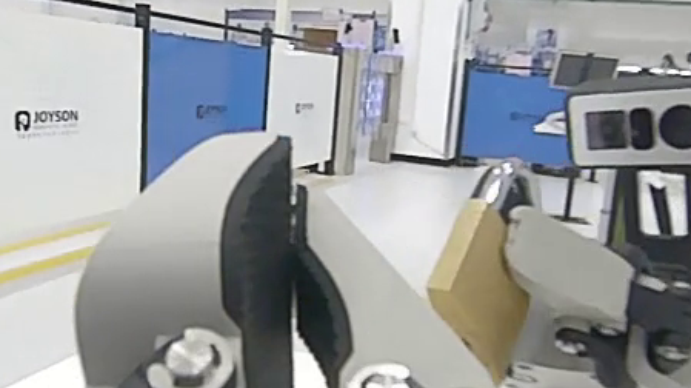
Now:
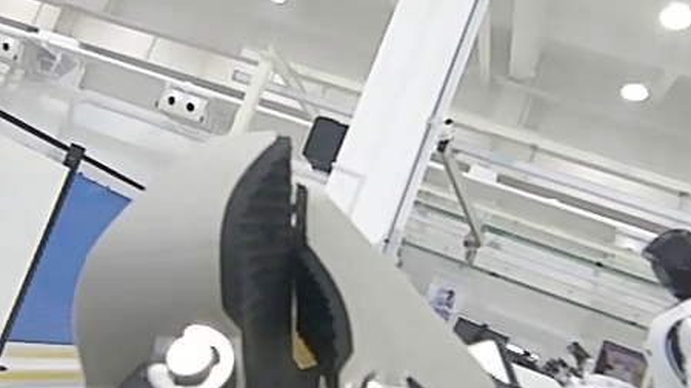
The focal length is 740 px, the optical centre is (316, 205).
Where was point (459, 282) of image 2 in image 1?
[556, 18]
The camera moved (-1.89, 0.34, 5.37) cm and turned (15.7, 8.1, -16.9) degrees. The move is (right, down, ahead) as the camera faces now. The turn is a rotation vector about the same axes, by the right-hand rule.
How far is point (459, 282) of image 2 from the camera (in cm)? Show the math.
In image 1: (556, 18)
Lens distortion: small
With the camera's turn undone = (556, 18) rotated by (-15.7, -8.1, 16.9) degrees = (454, 283)
Parallax in x = 454 − 459 = -5 px, too small to triangulate
Estimated depth ≈ 694.1 cm
